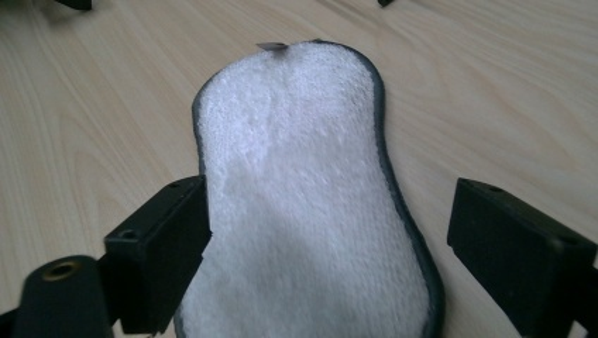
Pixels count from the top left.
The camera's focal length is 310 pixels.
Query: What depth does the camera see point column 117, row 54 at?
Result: It's about 222 mm away.
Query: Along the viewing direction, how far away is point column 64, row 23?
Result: About 257 mm.
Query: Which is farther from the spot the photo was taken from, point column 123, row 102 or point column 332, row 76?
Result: It's point column 123, row 102.
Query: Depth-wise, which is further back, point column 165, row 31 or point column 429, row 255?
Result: Point column 165, row 31 is more distant.
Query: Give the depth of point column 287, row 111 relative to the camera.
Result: Around 160 mm.
